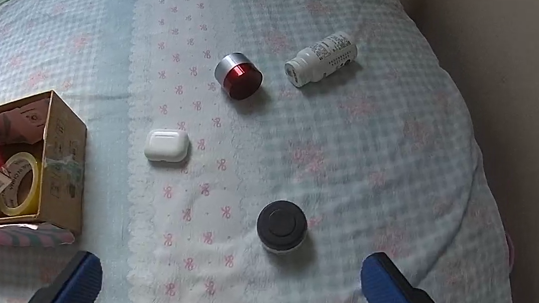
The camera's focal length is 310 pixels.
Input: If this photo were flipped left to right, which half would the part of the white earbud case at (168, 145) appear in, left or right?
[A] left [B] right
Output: [B] right
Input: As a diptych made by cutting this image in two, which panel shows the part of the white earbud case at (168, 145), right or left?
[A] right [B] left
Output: [B] left
